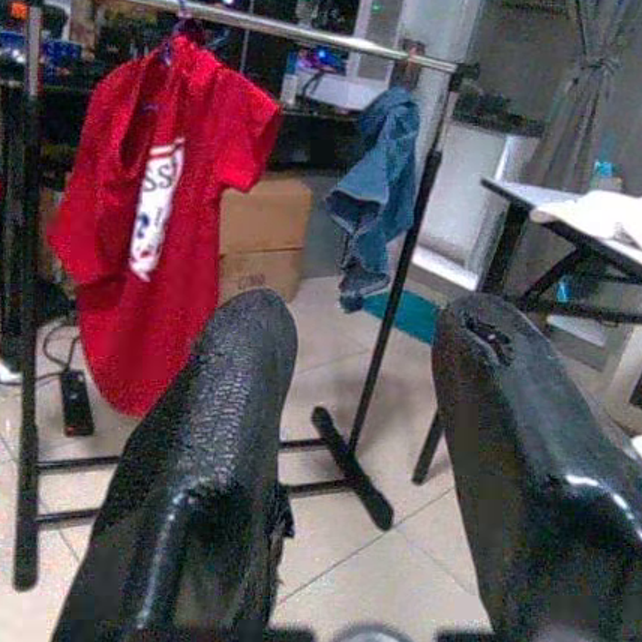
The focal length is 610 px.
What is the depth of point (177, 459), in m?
0.06
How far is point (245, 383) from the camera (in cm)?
7.1
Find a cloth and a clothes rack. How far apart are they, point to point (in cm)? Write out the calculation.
Cloth: at (179, 132), depth ≈ 86.2 cm
Clothes rack: at (359, 485), depth ≈ 123.0 cm
Gap in the image plane ≈ 68.5 cm
Depth gap = 123.0 - 86.2 = 36.8 cm
Total distance = √(gap in the image plane² + depth gap²) = √(68.5² + 36.8²) = 77.8 cm
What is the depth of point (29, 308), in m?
0.92
